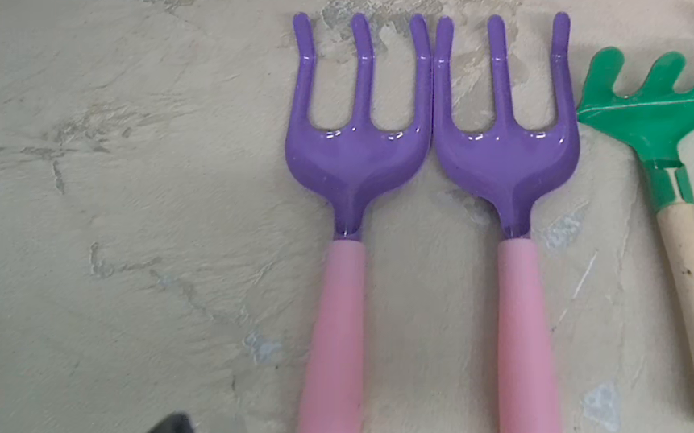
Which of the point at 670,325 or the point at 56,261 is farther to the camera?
the point at 56,261

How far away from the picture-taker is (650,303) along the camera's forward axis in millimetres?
224

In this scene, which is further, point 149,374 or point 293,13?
point 293,13

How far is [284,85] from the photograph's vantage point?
0.30 m

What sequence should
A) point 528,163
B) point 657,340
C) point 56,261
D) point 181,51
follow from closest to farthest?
point 657,340 < point 528,163 < point 56,261 < point 181,51

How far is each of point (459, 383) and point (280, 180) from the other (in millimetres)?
124

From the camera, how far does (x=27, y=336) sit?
11.30 inches

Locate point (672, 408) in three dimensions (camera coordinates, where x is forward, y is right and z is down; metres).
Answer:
(0.212, 0.135, 0.075)

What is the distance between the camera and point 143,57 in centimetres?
32.1

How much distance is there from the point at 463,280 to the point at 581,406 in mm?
70

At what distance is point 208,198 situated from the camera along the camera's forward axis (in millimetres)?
287

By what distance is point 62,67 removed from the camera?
330 millimetres

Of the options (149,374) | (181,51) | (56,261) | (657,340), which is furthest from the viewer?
(181,51)

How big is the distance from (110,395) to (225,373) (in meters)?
0.05

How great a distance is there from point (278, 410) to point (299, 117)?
0.13 m

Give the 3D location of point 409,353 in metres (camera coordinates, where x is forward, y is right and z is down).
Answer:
(0.244, 0.029, 0.055)

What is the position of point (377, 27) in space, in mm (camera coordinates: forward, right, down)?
(294, 18, -98)

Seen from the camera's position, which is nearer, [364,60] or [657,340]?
[657,340]

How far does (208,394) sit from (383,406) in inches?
2.92

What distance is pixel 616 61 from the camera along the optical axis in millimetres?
223

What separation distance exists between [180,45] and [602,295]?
0.830ft

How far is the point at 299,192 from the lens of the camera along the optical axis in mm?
277

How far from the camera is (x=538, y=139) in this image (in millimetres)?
251
